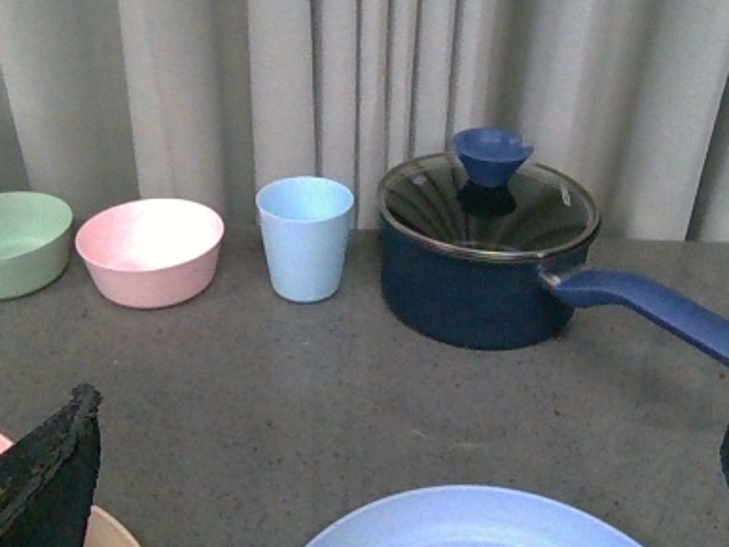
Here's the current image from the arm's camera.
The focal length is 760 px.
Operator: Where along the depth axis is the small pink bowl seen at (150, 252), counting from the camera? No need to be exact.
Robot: About 65cm.
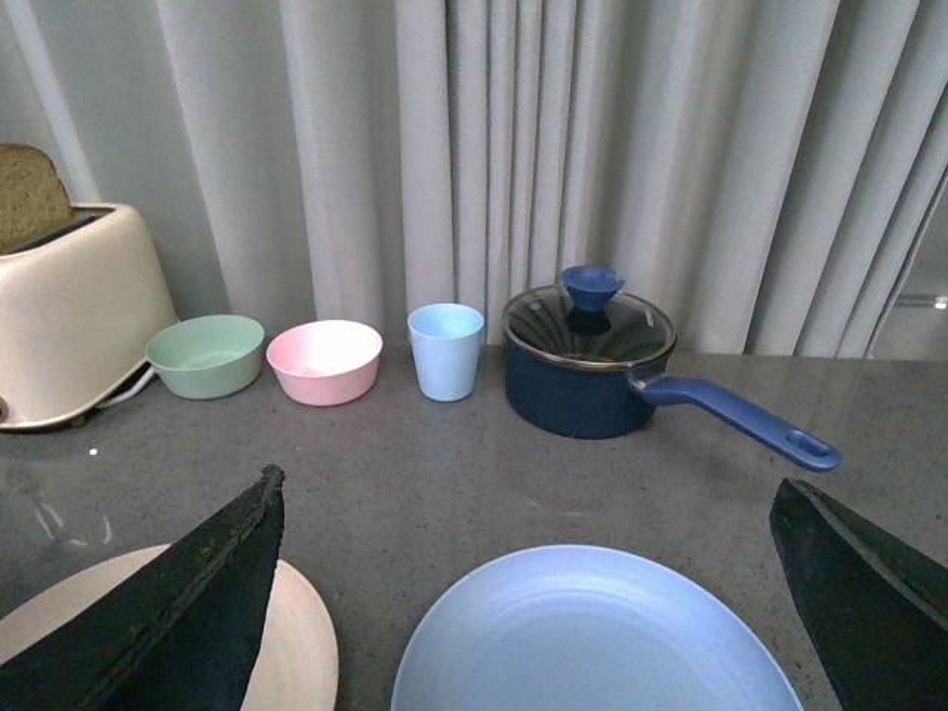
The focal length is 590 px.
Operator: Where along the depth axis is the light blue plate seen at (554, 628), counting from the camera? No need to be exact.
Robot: About 38cm.
